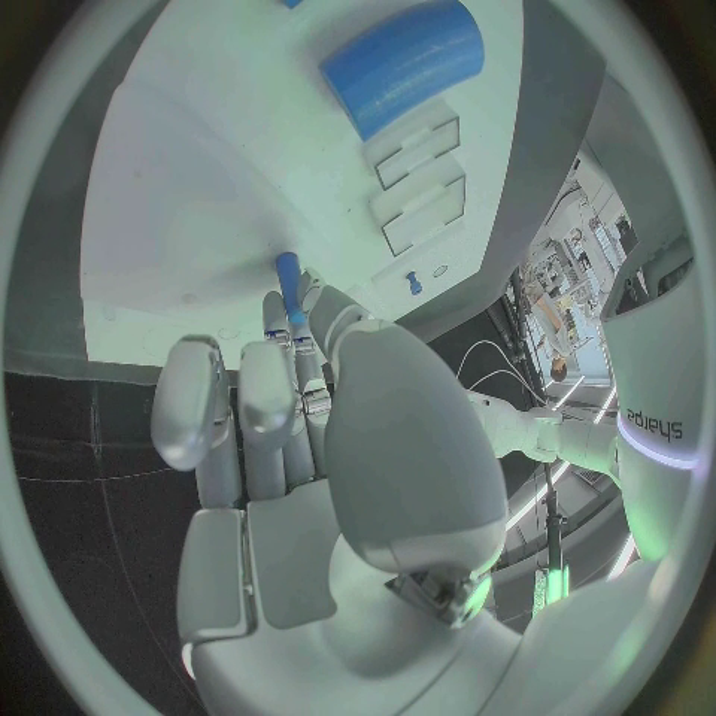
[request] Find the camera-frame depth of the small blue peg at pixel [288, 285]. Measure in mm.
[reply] The camera is separated from the small blue peg at pixel [288, 285] by 125 mm.
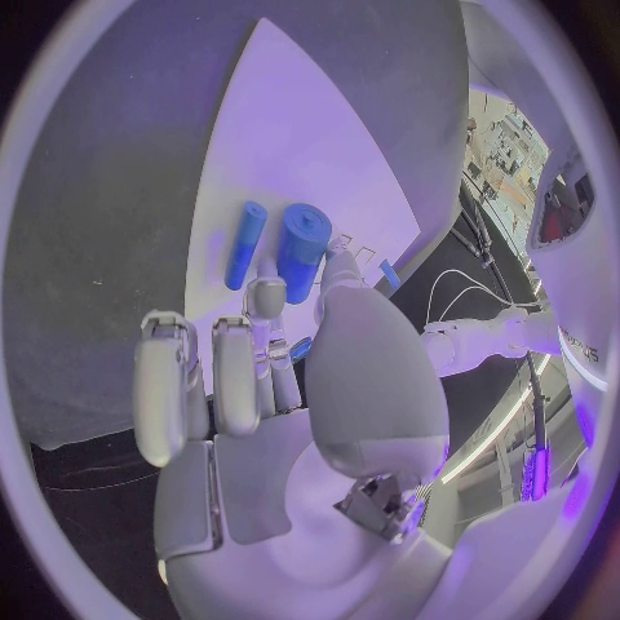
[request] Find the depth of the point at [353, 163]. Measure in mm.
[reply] The camera is separated from the point at [353, 163] by 110 mm.
